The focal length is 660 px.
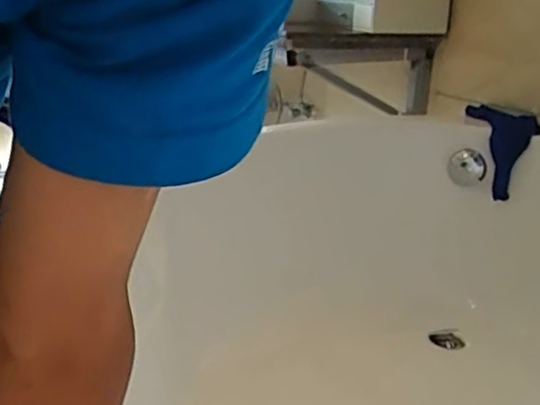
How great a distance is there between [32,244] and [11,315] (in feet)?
0.119

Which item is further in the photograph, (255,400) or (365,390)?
(255,400)

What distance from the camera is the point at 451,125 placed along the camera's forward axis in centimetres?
127.4

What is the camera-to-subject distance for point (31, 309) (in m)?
0.283

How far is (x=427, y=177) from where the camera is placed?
4.312 feet

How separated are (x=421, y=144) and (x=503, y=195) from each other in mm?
232

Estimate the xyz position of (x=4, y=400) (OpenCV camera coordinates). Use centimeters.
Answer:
(-11.6, 8.7, 29.3)

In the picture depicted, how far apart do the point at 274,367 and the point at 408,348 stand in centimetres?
37.3

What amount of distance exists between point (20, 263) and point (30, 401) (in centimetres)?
6.5

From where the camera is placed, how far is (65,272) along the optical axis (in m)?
0.276

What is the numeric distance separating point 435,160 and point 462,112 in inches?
4.31

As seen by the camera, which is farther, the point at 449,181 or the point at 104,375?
the point at 449,181

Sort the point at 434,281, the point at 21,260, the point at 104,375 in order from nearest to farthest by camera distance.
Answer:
1. the point at 21,260
2. the point at 104,375
3. the point at 434,281

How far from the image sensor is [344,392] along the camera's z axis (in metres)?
1.418

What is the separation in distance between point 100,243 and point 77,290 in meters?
0.027

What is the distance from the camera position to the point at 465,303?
4.114ft

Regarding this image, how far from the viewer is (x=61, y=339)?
293mm

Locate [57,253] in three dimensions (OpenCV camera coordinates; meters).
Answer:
(-0.086, 0.021, 0.271)

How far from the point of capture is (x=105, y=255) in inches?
10.85

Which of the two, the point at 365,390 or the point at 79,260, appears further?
the point at 365,390

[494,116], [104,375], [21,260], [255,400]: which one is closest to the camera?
[21,260]

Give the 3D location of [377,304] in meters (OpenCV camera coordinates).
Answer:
(0.230, 0.217, 1.396)

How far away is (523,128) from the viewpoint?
110.0cm
